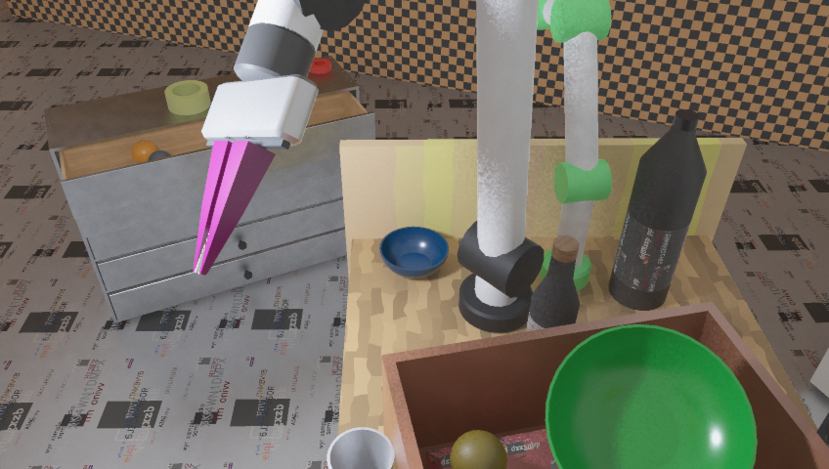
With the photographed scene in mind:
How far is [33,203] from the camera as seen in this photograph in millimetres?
2593

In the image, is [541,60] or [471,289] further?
[541,60]

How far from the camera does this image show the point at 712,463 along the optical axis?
0.684m

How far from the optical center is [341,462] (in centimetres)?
77.5

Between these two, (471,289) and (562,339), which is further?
(471,289)

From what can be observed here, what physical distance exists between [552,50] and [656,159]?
90.23 inches

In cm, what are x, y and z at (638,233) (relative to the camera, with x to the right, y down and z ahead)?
(31.7, -0.2, 97.3)

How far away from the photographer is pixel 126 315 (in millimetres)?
2102

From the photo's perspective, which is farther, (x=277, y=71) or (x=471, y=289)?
(x=471, y=289)

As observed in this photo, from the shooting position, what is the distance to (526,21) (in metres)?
0.715

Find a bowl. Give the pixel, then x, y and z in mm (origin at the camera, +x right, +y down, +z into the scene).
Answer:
(414,251), at (-1, 28, 1144)

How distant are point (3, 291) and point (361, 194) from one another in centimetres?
167.3

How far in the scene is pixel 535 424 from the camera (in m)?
0.877

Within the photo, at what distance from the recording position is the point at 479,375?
79.0cm

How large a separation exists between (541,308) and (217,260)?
58.89 inches

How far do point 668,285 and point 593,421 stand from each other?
381 mm

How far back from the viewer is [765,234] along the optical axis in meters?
2.485

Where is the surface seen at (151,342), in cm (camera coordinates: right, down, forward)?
(-78.5, 32.2, 205.4)
